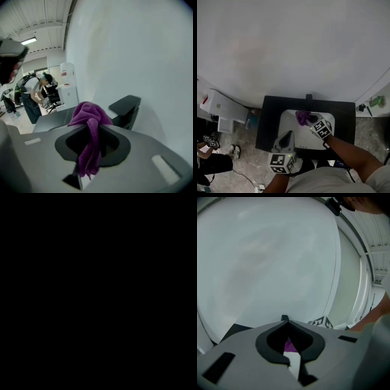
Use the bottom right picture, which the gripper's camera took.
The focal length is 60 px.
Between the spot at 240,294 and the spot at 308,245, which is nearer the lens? The spot at 240,294
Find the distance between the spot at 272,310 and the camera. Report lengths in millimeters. 373 mm
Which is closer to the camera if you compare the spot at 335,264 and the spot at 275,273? The spot at 275,273
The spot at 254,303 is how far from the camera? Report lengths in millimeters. 325 mm
